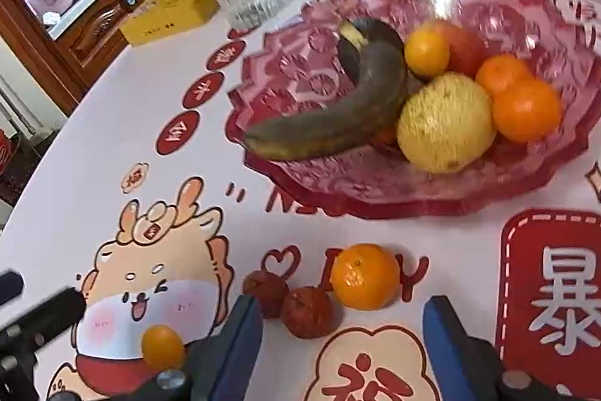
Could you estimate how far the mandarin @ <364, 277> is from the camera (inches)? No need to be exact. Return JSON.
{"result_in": 8}

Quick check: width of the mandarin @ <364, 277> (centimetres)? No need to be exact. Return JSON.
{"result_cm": 4}

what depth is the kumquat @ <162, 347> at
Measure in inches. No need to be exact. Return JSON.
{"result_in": 9}

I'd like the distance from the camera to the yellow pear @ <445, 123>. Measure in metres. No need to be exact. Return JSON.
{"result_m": 0.22}

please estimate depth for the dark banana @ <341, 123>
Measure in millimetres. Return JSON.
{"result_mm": 222}

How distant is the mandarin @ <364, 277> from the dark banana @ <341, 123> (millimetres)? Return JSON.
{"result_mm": 90}

